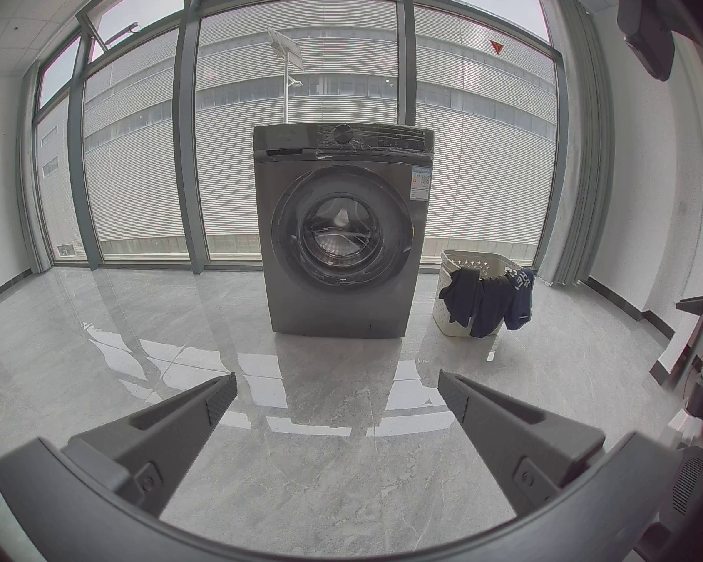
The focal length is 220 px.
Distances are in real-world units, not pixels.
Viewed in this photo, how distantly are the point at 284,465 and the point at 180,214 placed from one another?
1762mm

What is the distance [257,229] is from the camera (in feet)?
4.78

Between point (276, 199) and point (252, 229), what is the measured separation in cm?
92.9

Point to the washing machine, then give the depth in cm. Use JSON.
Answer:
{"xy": [341, 232], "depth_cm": 74.0}

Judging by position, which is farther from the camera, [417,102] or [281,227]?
[417,102]

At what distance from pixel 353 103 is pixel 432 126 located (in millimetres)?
550

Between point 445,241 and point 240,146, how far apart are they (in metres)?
1.64

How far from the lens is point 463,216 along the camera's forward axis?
5.009 ft

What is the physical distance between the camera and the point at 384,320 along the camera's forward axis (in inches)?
35.39

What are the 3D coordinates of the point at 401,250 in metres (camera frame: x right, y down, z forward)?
(0.178, -0.107, 0.762)

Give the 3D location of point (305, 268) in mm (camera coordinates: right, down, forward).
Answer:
(-163, -45, 760)

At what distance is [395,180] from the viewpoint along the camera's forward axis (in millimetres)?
647

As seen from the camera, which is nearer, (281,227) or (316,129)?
(316,129)

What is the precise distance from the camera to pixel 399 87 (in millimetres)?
1011

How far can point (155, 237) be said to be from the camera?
54.83 inches

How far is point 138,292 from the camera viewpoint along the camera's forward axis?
43.36 inches

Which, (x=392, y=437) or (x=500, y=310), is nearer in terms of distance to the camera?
(x=392, y=437)

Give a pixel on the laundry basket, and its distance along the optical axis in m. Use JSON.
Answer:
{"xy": [455, 330], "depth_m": 0.954}

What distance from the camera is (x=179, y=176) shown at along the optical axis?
1084 mm
